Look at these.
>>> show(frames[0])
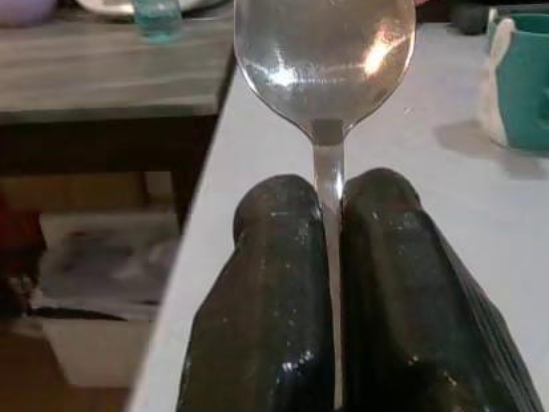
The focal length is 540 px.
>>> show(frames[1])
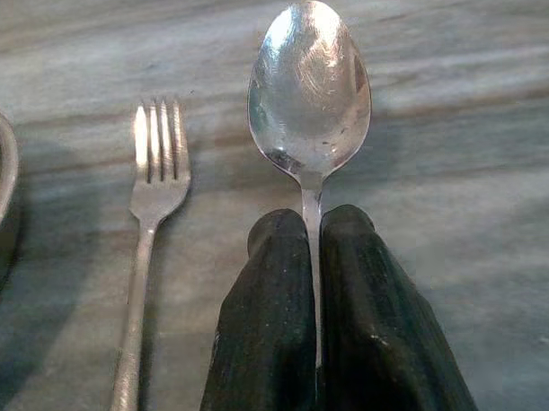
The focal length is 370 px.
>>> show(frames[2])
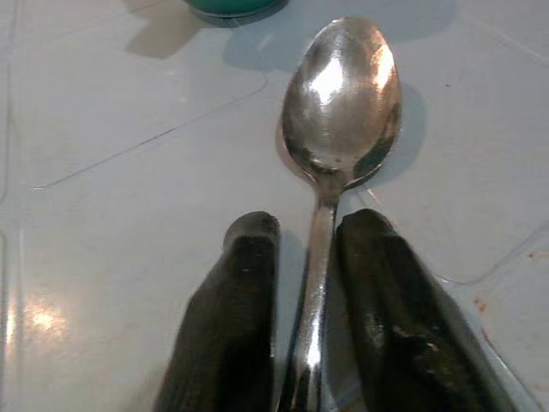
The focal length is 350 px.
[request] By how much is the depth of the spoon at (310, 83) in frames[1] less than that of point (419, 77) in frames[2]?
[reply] 2.1 centimetres
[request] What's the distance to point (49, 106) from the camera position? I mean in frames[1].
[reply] 18.8 centimetres
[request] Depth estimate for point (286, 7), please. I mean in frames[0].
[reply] 12.1 centimetres
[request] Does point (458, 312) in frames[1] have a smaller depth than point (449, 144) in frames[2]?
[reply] yes
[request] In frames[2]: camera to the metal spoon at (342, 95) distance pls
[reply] 12.0 centimetres
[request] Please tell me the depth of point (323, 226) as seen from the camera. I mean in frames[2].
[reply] 10.7 centimetres
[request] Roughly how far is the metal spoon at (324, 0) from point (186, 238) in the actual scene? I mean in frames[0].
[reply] 23.7 centimetres
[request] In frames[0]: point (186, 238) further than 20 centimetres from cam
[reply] yes
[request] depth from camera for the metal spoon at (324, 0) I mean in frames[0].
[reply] 11.9 centimetres
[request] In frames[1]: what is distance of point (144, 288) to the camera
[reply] 11.5 centimetres
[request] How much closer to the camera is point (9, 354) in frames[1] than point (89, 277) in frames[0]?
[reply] 90.2 centimetres
